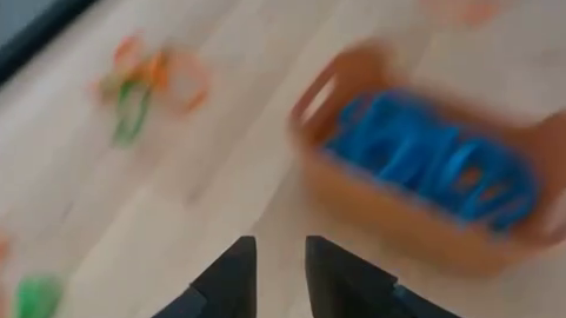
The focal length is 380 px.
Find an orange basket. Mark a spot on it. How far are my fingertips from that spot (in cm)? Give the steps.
Where the fingertips would meet: pixel (278, 258), depth ≈ 11.0 cm
Orange basket: pixel (563, 143), depth ≈ 21.3 cm
Ahead = object depth − fingertip depth = 21.3 − 11.0 = 10.3 cm
Right of the fingertips ≈ 17.0 cm
Down from the fingertips ≈ -4.7 cm
Distance = √(ahead² + right² + down²) = √(10.3² + 17.0² + (-4.7)²) = 20.4 cm
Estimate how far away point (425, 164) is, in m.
0.228
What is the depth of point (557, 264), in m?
0.221
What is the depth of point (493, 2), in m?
0.343
